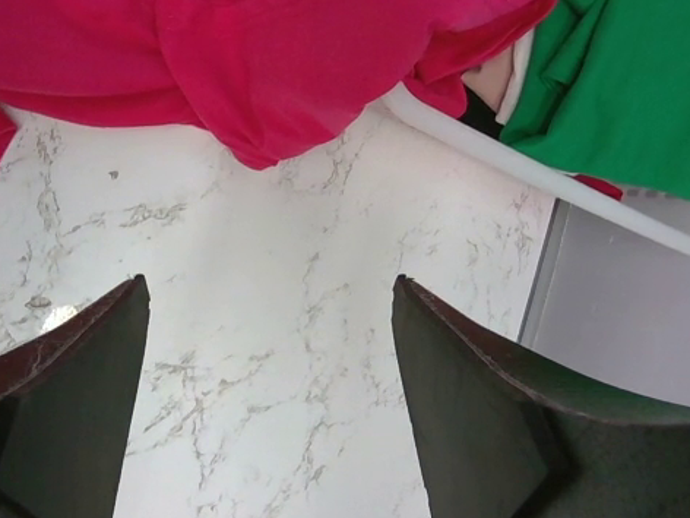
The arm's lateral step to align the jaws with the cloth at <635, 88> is 20.8 centimeters right.
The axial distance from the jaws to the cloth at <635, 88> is 18.3 centimeters.
